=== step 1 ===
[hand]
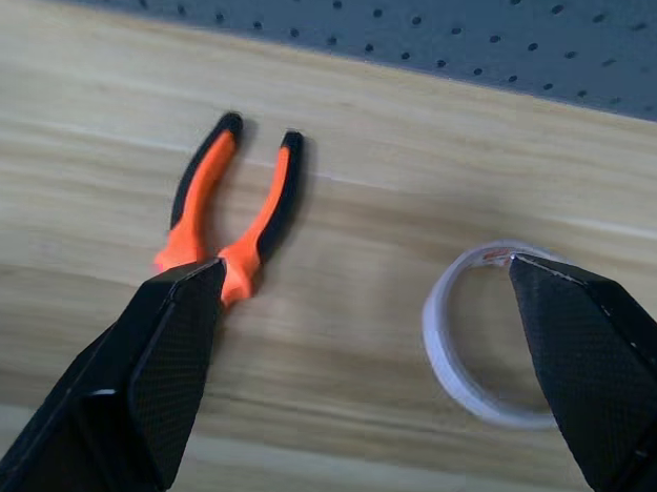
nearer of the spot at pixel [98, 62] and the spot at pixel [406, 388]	The spot at pixel [406, 388]
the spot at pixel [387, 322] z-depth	19 cm
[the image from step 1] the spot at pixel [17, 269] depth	18 cm
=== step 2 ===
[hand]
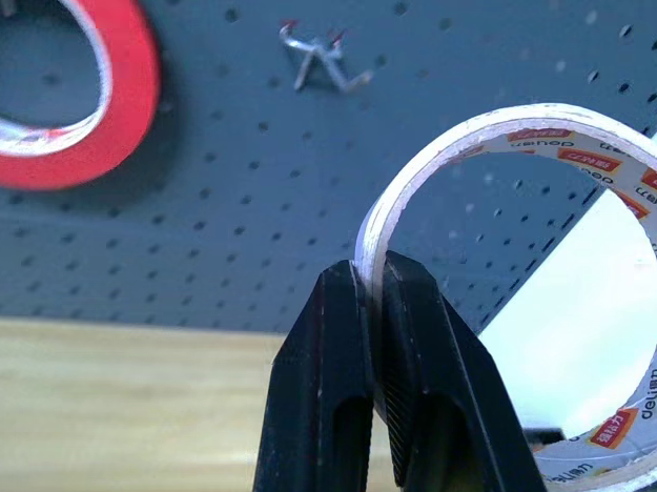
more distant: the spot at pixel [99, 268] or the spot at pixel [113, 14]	The spot at pixel [99, 268]
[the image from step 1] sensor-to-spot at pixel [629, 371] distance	6 cm
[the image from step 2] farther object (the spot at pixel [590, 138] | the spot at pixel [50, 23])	The spot at pixel [50, 23]
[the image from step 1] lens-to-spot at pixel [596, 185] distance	25 cm
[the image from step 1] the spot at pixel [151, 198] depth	21 cm
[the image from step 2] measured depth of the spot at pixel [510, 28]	23 cm
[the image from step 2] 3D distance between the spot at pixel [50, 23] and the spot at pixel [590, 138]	22 cm
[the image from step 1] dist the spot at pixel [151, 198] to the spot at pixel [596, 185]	26 cm
